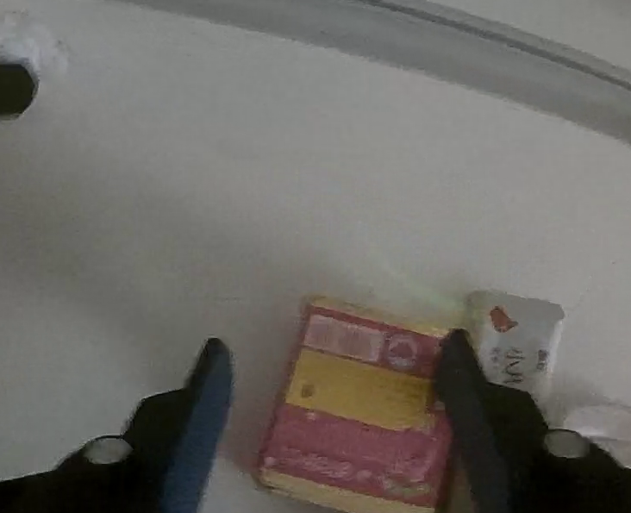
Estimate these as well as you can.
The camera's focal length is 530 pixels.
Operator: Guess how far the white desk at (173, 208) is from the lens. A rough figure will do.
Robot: approx. 166 mm
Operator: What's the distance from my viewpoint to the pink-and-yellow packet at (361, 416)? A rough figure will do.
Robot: approx. 117 mm
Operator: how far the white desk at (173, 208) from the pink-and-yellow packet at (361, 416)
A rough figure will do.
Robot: approx. 90 mm
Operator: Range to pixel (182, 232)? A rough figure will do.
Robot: approx. 161 mm
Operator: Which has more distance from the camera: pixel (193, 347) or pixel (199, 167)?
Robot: pixel (199, 167)
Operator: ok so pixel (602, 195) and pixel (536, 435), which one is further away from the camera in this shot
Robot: pixel (602, 195)
